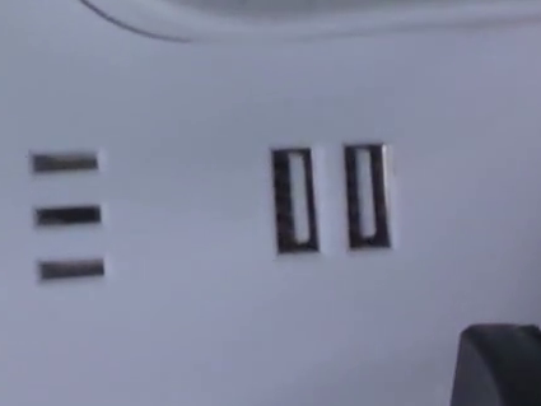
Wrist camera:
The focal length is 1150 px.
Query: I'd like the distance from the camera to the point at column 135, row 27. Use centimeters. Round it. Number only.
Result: 13
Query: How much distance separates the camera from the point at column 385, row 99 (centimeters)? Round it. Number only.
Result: 14
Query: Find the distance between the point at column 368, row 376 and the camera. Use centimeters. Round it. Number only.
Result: 14
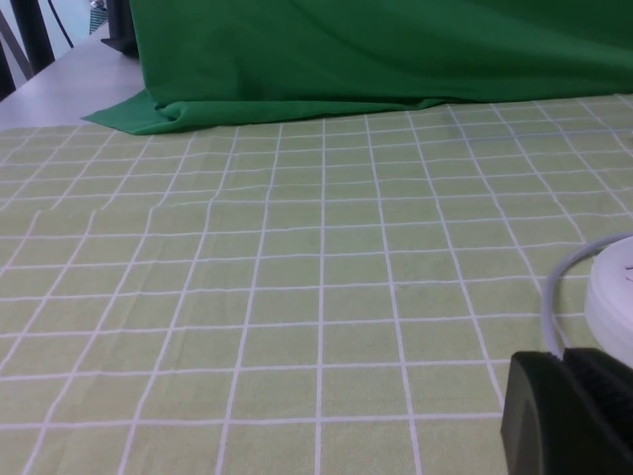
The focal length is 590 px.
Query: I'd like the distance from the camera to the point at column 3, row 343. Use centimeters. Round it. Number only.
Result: 39
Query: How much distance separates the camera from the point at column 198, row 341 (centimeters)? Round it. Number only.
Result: 37
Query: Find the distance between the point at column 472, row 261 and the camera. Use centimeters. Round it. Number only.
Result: 42
